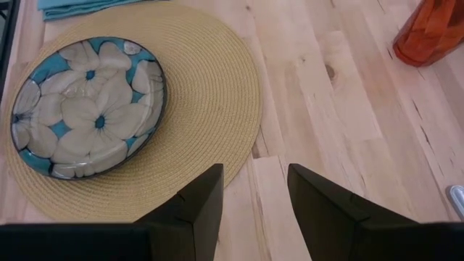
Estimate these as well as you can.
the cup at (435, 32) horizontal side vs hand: Right
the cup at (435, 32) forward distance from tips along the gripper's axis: 22 cm
